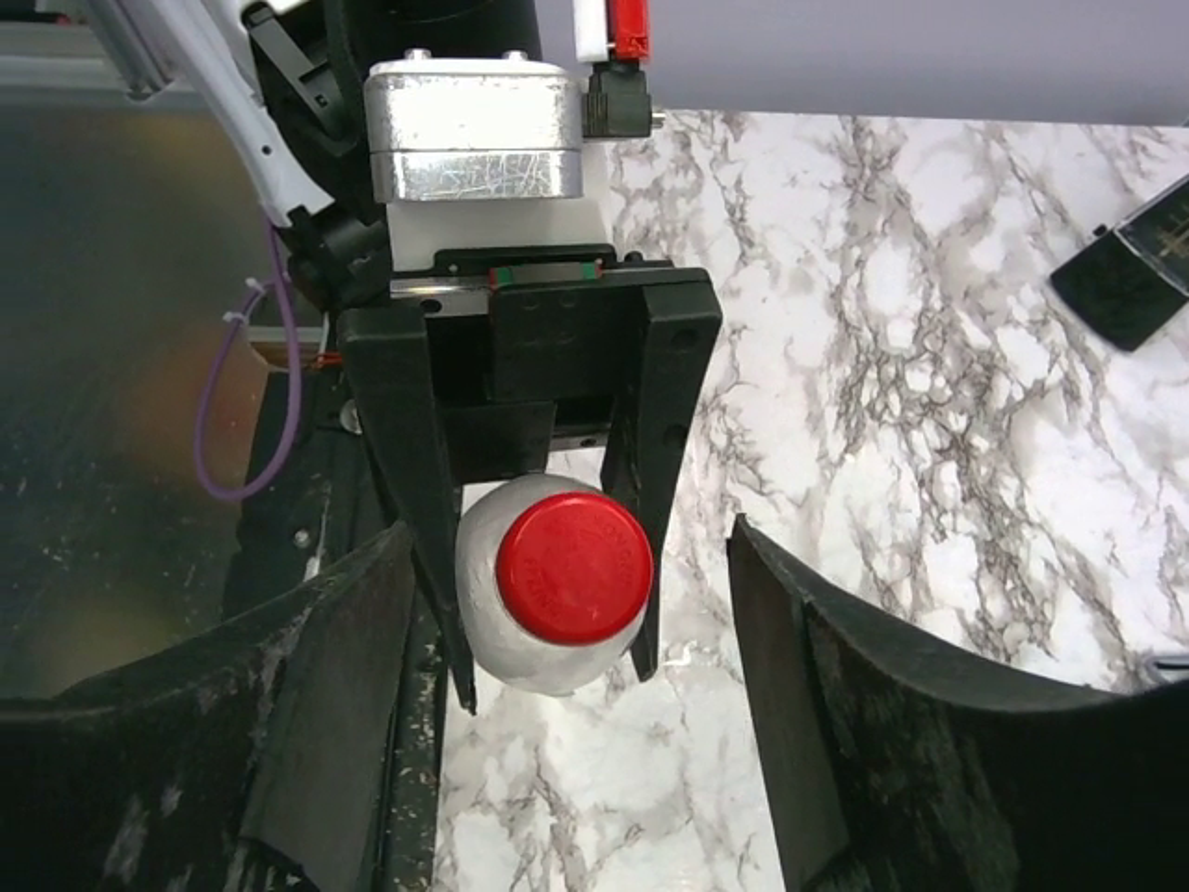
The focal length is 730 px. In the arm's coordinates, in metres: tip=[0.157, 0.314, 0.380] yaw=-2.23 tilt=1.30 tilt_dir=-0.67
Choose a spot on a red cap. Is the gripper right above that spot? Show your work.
Red cap: at (576, 556)
Going straight down, the gripper lands at: (569, 546)
Error right in the picture ≈ 0.002 m
Error up in the picture ≈ -0.004 m
Picture right, in the arm's axes = (cos(yaw), sin(yaw)) = (cos(-2.23), sin(-2.23)) = (-0.612, -0.790)
Picture up, in the arm's axes = (-sin(yaw), cos(yaw)) = (0.790, -0.612)
Move = error right * picture right + error up * picture up = 0.002 * (-0.612, -0.790) + (-0.004) * (0.790, -0.612) = (-0.004, 0.001) m
Goal = tip + move = (0.157, 0.314) + (-0.004, 0.001) = (0.153, 0.315) m
Distance to move = sqrt((-0.004)^2 + 0.001^2) = 0.004 m
Lined up (within 0.02 m)? 0.004 < 0.02, so yes
